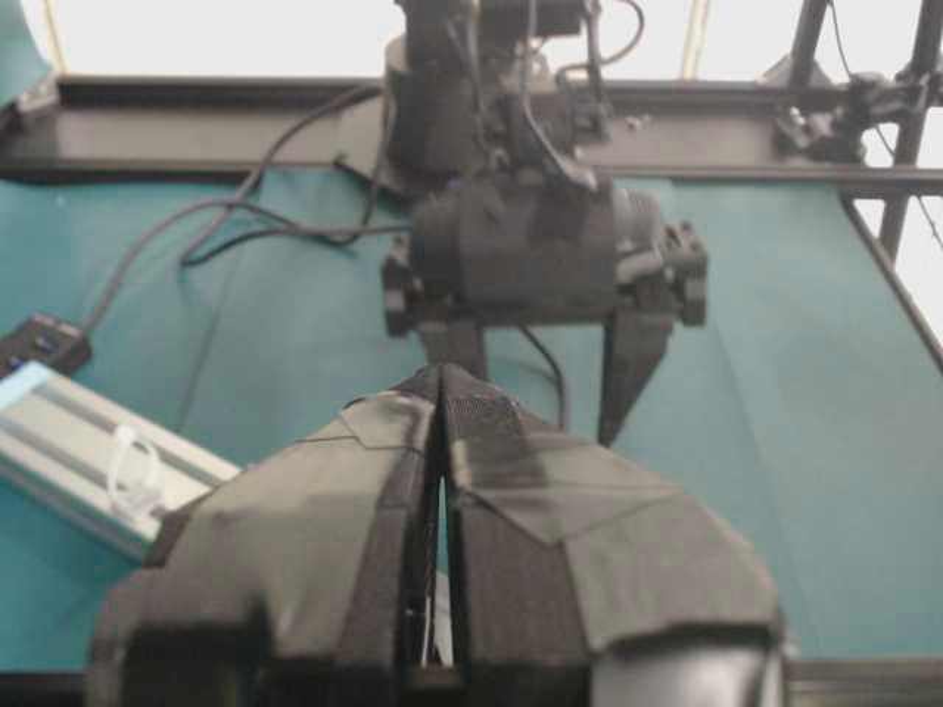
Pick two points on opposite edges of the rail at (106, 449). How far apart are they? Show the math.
Physical size ~ 6.7 cm
Edge pixels: (70, 519), (127, 410)
Size in the image = sqrt((127 - 70)**2 + (519 - 410)**2) = 123 px
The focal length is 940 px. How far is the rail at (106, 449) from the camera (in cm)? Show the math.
Depth = focal length * physical size / size in the image = 940 * 6.7 / 123 = 51.2 cm
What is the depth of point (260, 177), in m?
0.78
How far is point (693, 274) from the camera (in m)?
0.43
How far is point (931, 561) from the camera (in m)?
0.48
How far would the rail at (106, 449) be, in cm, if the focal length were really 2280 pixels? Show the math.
Depth = focal length * physical size / size in the image = 2280 * 6.7 / 123 = 124.2 cm
